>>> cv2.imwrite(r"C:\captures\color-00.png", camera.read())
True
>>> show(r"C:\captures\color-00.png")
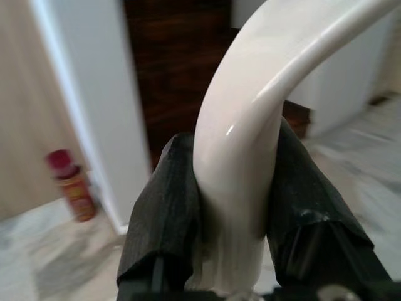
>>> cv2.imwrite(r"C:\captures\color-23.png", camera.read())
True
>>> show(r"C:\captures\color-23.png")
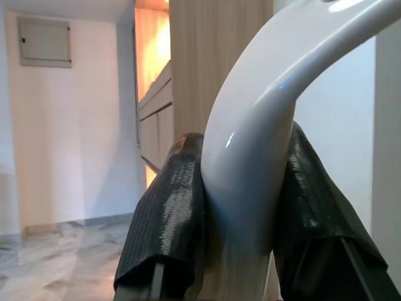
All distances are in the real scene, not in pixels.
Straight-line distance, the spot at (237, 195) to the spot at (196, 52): 997 millimetres.
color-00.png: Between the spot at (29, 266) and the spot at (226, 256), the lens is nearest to the spot at (226, 256).
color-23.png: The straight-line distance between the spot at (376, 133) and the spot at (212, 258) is 824 millimetres.
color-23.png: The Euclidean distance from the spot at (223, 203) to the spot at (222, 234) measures 9 millimetres.
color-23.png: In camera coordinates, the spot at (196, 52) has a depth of 983 millimetres.
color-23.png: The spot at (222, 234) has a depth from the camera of 67 millimetres.
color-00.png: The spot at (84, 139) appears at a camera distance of 793 millimetres.
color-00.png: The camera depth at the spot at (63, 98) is 911 millimetres.
